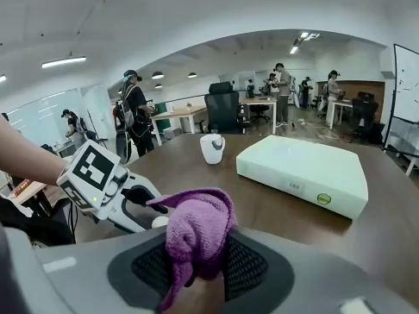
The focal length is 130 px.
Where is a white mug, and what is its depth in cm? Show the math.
Position in the image: (211, 148)
Edge pixels: (201, 149), (223, 149)
Size in pixels = 223 - 201 = 22 px
True size: about 7.8 cm
Distance from the camera = focal length * true size / size in pixels = 130 * 7.8 / 22 = 46.1 cm
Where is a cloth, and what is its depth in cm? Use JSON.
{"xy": [198, 229], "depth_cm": 8.0}
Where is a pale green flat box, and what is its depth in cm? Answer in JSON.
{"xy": [303, 173], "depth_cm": 24.7}
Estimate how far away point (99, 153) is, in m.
0.168
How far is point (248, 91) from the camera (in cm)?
355.2
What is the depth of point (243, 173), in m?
0.368
